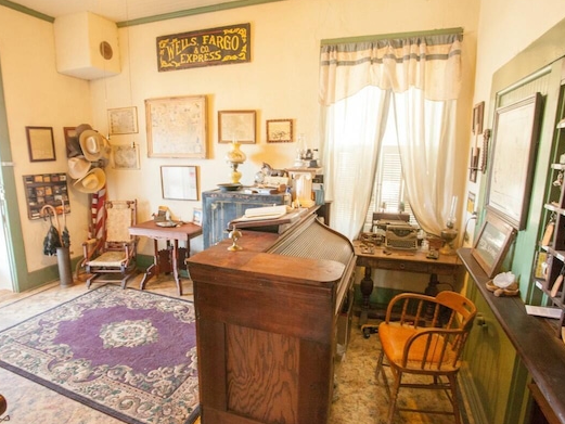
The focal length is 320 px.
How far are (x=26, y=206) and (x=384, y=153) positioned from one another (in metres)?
4.17

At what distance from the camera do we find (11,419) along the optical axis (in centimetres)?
191

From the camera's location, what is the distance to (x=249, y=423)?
160 cm

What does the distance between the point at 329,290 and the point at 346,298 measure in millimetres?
1031

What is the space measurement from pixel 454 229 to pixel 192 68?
3.41 metres

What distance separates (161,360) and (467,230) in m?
2.82

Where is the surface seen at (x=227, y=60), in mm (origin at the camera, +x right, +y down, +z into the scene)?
(-642, -1746, 3671)

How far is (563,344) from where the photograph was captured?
1.22 metres

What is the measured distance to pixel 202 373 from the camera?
1.63 meters

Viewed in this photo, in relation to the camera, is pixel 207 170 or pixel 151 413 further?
pixel 207 170

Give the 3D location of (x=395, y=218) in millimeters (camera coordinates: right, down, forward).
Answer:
(1141, 68, 3312)

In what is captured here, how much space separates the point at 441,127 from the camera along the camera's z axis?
3098 millimetres

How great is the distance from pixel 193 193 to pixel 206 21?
2030 mm

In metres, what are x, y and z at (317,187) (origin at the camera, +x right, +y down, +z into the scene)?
(0.32, -0.23, 3.03)

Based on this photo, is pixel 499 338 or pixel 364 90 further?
pixel 364 90

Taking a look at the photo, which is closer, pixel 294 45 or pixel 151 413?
pixel 151 413

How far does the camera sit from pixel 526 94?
5.74ft

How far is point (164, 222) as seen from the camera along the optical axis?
392 centimetres

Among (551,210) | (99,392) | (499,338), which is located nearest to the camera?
(551,210)

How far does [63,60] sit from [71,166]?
4.26 feet

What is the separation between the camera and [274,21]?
347 cm

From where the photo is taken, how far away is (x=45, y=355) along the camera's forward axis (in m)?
2.52

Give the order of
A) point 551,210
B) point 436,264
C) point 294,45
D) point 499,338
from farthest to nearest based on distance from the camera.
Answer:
point 294,45 → point 436,264 → point 499,338 → point 551,210
